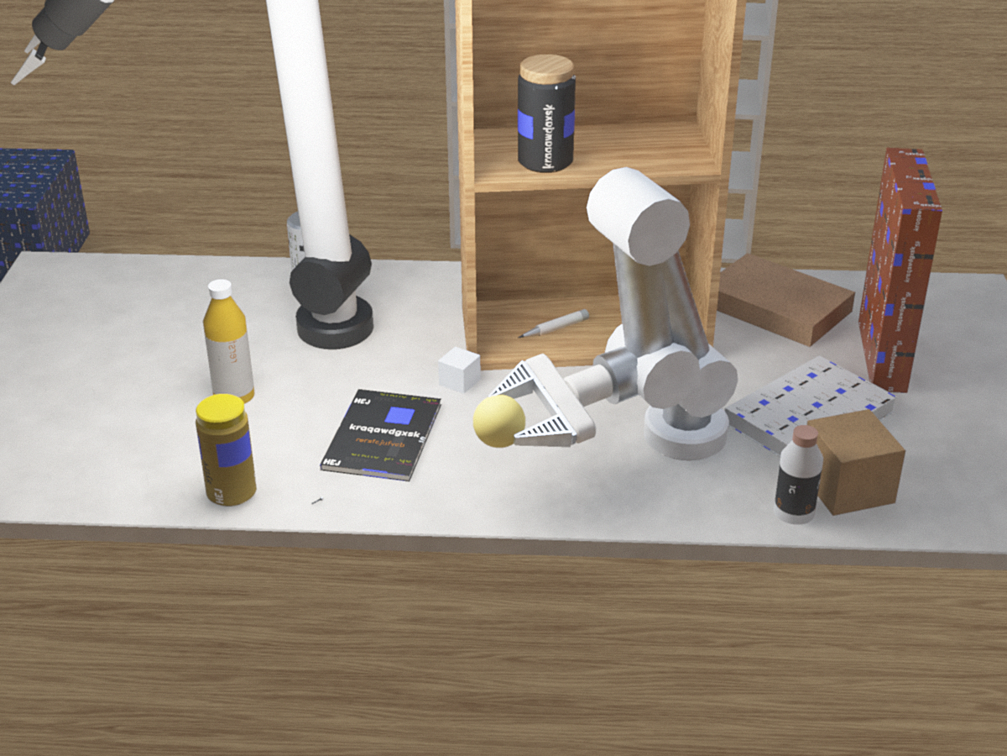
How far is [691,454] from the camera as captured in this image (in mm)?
1903

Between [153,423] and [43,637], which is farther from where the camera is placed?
[43,637]

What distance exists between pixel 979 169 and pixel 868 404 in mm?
2746

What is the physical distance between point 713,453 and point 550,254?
1.496 ft

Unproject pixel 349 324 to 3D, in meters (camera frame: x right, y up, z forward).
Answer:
(-0.231, 0.080, 2.135)

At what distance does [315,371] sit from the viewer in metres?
2.09

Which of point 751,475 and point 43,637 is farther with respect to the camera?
point 43,637

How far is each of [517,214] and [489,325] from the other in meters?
0.17

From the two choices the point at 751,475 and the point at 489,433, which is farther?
the point at 751,475

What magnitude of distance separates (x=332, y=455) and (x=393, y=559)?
107.1 cm

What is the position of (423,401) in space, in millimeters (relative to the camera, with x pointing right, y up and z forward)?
(-113, -33, 2012)

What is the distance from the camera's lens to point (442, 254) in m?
4.01

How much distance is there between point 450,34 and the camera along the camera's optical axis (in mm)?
3687

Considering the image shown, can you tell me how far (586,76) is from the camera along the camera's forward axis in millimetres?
2035

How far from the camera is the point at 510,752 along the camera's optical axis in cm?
252.1

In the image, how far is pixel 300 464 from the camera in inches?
75.20

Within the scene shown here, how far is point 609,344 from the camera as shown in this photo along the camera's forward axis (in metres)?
1.86
